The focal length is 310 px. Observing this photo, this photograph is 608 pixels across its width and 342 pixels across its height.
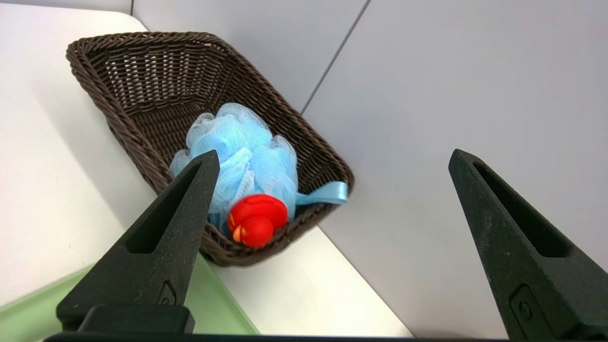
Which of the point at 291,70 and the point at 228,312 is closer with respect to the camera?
the point at 228,312

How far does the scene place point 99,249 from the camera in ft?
0.95

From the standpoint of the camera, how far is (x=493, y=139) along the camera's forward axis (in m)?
0.27

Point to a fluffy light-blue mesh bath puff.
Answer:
(242,152)

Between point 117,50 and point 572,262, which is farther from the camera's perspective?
point 117,50

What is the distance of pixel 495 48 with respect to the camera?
0.24m

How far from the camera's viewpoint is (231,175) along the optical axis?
276 millimetres

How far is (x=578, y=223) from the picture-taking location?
24.6cm

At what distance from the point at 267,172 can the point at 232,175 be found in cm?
3.2

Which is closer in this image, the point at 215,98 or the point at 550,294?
the point at 550,294

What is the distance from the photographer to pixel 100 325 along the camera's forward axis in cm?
5.4

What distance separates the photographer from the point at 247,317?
302 millimetres

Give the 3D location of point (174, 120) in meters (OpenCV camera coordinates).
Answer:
(-0.180, -0.072, 0.418)

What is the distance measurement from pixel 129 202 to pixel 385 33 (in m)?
0.32

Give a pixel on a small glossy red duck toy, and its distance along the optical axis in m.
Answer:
(253, 221), 0.245 m

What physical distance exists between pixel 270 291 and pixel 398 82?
0.852ft

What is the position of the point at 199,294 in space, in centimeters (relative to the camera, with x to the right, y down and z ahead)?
(-10.6, 12.0, 30.3)

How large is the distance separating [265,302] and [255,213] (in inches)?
5.25

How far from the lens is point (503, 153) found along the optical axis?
0.866ft
